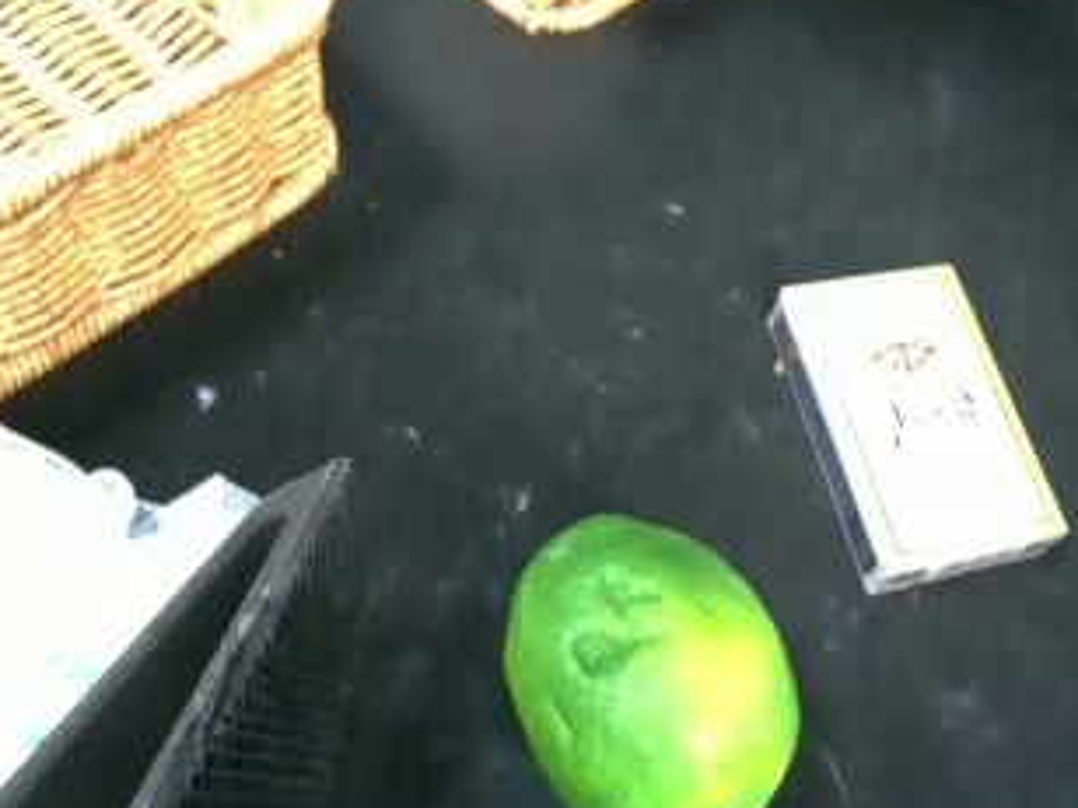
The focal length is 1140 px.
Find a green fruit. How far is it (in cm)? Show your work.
Location: (652, 683)
Opposite edges: (509, 678), (792, 678)
Apparent size = 792 - 509 = 283 px
Real size ≈ 6.5 cm
Distance = focal length * real size / apparent size = 1140 * 6.5 / 283 = 26.2 cm
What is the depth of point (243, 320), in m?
0.321
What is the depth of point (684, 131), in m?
0.386
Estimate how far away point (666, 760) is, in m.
0.243
